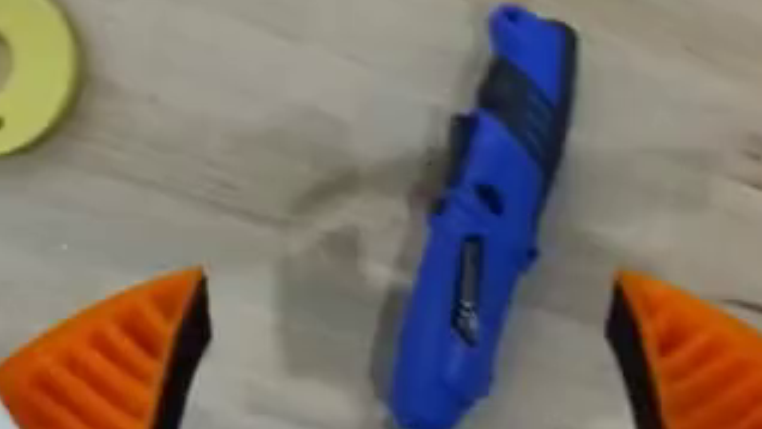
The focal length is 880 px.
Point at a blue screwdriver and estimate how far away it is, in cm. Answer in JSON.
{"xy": [509, 133], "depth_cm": 40.2}
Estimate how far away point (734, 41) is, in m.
0.445
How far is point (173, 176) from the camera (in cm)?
43.0
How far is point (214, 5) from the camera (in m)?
0.427
